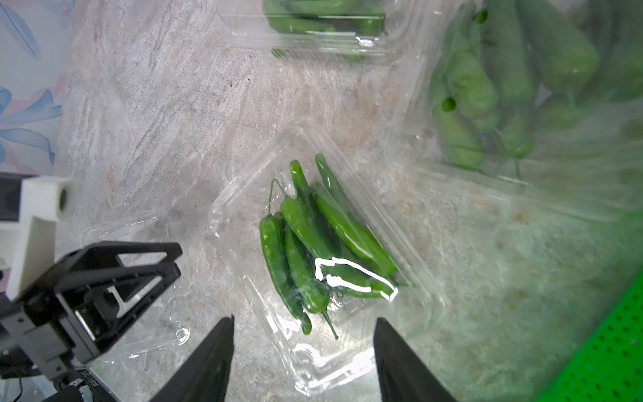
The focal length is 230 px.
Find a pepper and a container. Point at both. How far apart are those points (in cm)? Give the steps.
Pepper: at (315, 297), depth ≈ 19.6 cm
Container: at (325, 362), depth ≈ 23.2 cm
Difference in the image plane ≈ 7.7 cm
Depth difference = 23.2 - 19.6 = 3.6 cm
Distance = sqrt(difference in the image plane^2 + depth difference^2) = sqrt(7.7^2 + 3.6^2) = 8.5 cm
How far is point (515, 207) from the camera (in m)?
0.176
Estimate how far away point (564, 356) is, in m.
0.165
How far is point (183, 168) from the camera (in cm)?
31.2
